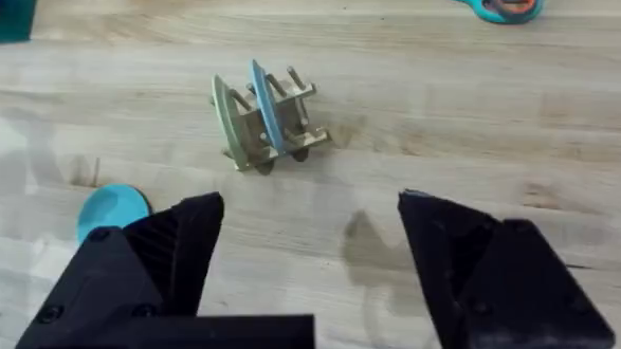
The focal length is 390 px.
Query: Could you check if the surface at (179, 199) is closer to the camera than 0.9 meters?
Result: Yes.
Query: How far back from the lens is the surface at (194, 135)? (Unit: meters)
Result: 0.54 meters or so.
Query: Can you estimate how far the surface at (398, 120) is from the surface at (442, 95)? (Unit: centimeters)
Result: I'd say 6 centimeters.
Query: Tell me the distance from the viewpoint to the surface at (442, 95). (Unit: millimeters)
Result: 470 millimeters or so.
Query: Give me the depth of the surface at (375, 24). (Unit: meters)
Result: 0.51 meters or so.
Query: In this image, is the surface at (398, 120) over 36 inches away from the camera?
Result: No.
